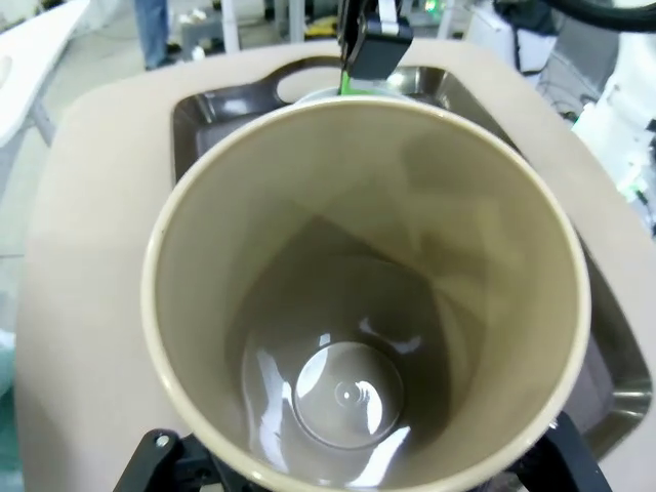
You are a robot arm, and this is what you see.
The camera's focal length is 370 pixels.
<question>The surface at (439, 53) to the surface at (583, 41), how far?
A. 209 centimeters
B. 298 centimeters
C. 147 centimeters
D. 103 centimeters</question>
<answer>B.</answer>
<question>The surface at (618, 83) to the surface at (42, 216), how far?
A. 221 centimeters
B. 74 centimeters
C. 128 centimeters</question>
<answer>B.</answer>
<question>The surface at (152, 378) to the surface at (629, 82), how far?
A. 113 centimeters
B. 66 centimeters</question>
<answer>B.</answer>
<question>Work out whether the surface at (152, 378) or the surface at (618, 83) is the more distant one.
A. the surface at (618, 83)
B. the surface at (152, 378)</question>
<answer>A.</answer>
